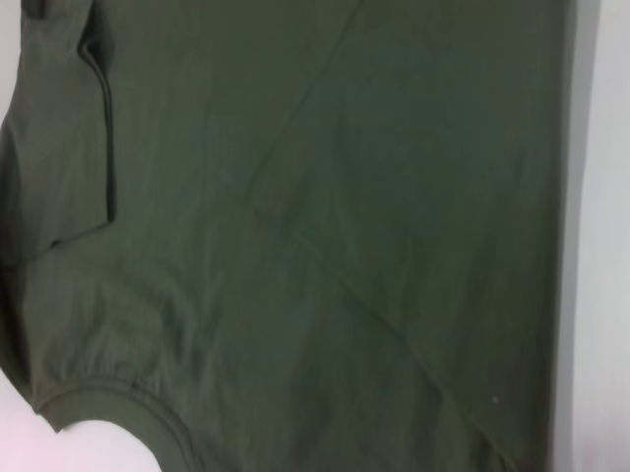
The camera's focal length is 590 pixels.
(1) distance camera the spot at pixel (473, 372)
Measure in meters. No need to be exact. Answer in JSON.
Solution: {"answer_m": 0.22}
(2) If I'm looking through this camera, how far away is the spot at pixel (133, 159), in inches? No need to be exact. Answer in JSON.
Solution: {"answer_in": 15}
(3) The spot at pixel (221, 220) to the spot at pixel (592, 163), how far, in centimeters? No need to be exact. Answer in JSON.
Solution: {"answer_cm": 19}
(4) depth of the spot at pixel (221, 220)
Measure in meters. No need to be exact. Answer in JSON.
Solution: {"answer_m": 0.33}
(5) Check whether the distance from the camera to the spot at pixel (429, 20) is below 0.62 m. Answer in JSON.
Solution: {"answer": true}
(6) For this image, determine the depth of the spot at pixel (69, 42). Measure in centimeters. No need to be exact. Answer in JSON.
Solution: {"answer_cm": 45}
